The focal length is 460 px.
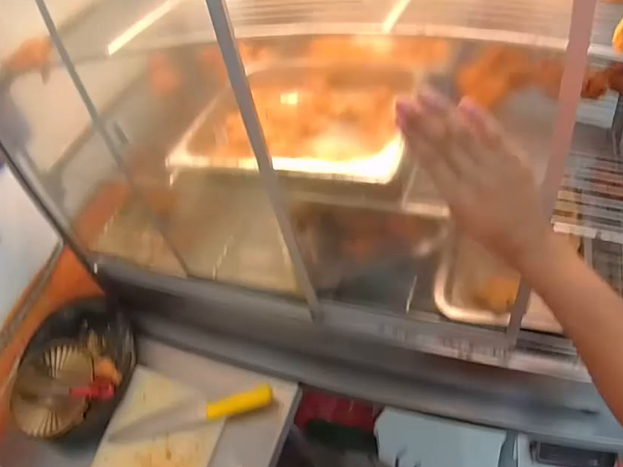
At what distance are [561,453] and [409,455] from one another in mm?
489

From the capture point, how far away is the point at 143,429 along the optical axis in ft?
2.608

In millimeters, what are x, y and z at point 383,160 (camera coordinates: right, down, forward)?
(81, -84, 519)

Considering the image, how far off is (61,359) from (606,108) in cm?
131.8

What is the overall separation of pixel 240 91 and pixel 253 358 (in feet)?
1.975

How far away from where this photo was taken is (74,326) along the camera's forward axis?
965mm

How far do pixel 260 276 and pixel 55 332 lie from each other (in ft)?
1.947

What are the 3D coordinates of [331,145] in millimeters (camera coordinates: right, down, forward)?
(28, -127, 658)

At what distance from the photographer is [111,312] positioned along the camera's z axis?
949 mm

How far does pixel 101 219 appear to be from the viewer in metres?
0.966

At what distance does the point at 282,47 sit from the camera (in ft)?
2.557

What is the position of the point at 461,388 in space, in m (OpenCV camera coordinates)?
(0.318, 0.333, 0.909)

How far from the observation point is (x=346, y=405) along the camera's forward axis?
1.381 meters

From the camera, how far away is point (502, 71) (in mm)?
615

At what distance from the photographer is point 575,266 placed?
35.8 centimetres

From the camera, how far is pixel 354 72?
69.4 centimetres
